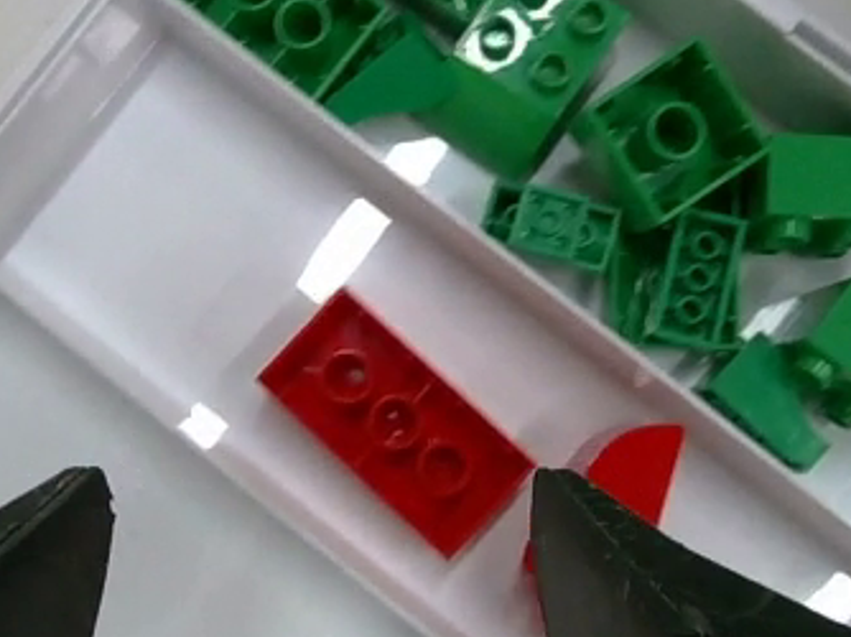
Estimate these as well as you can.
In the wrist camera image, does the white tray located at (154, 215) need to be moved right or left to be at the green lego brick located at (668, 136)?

right

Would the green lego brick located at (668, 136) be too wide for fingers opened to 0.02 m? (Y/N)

Y

